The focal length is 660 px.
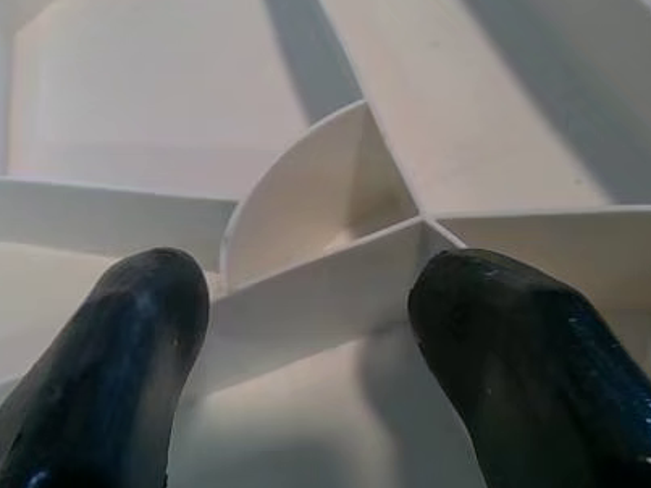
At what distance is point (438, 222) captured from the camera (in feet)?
0.357

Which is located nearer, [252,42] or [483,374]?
[483,374]

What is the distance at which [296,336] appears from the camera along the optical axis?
120mm

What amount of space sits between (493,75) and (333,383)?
76 millimetres

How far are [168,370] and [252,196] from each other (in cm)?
4.7

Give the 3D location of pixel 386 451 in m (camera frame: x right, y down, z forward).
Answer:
(0.010, 0.035, 0.114)

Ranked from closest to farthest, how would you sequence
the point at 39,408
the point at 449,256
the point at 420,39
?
1. the point at 39,408
2. the point at 449,256
3. the point at 420,39

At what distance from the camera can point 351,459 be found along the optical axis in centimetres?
11.6

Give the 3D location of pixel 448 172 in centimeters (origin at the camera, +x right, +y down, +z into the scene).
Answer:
(2.5, -1.5, 13.8)

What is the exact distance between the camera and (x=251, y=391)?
0.416 feet

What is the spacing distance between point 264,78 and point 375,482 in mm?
98

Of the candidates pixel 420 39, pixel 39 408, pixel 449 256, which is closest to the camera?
pixel 39 408

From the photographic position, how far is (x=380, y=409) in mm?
118

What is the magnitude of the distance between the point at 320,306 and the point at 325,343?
0.011m

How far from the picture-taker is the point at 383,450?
0.377 ft

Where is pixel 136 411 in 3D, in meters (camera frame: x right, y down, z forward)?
(-0.019, 0.017, 0.066)

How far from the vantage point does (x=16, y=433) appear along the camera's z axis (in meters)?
0.059

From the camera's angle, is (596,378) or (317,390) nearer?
(596,378)

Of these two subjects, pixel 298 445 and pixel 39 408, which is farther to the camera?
pixel 298 445

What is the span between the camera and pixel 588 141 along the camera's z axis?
13.0 centimetres

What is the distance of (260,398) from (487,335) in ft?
0.187

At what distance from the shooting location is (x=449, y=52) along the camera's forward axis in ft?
0.504

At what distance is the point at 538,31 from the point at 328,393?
91 mm
